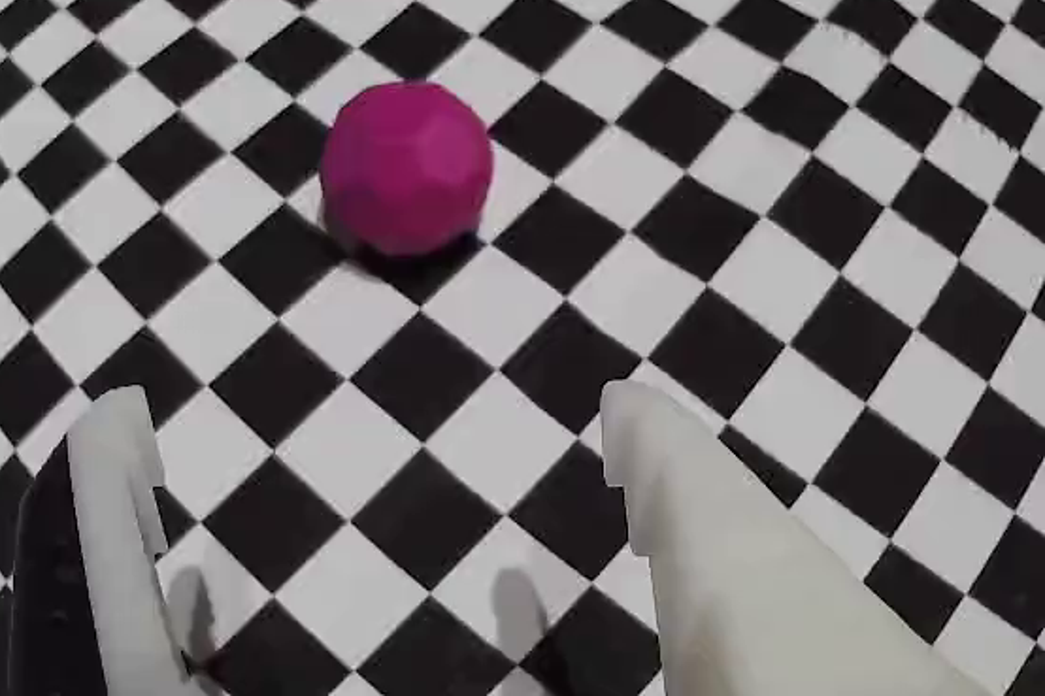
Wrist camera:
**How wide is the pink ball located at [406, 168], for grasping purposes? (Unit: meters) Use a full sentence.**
To fit around the pink ball located at [406, 168], the fingers should spread 0.032 m.

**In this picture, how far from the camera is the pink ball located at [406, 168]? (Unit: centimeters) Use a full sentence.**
Measured from the camera, the pink ball located at [406, 168] is 18.5 cm away.

